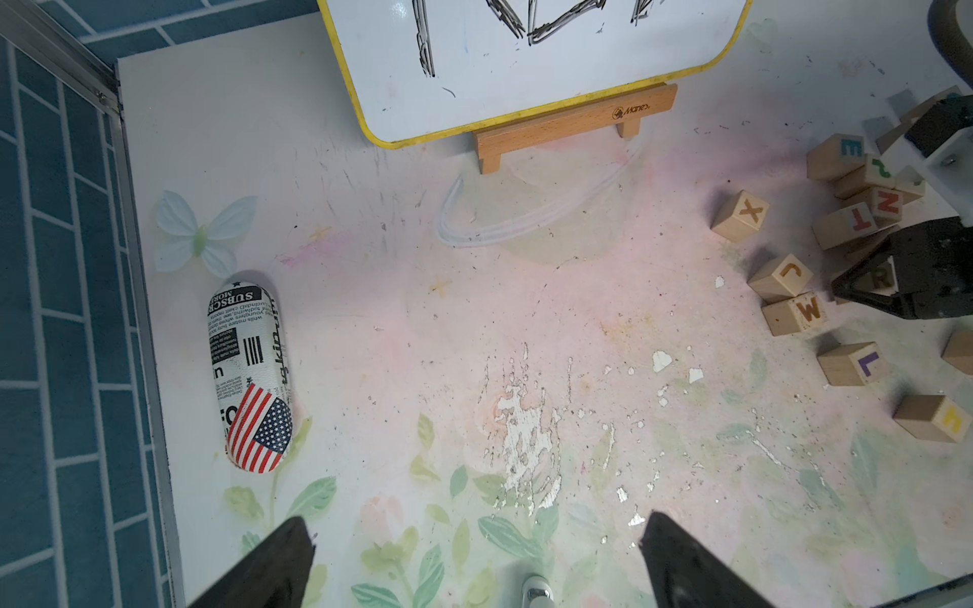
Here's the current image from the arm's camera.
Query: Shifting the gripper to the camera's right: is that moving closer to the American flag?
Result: no
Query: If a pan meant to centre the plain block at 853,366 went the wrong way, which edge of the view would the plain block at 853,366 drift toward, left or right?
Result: right
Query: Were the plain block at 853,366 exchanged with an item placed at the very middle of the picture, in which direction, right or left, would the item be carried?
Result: right
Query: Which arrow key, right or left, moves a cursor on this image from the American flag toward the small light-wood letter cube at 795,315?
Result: right
